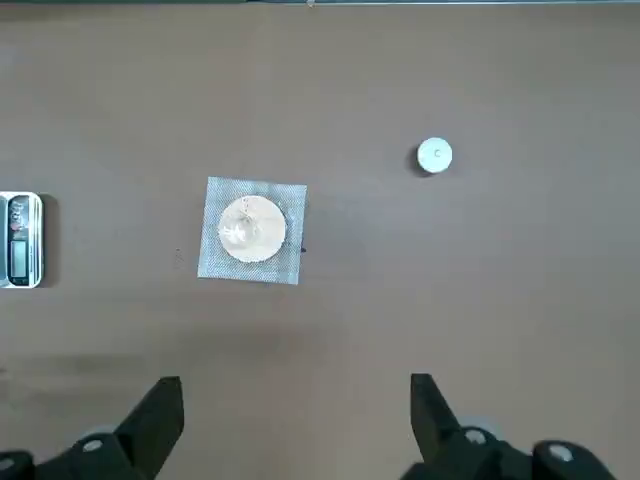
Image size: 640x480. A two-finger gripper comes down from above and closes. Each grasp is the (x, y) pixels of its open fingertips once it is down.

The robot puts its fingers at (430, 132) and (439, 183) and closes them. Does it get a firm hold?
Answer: Yes

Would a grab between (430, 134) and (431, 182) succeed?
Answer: Yes

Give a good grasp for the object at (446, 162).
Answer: [[416, 140], [443, 176]]

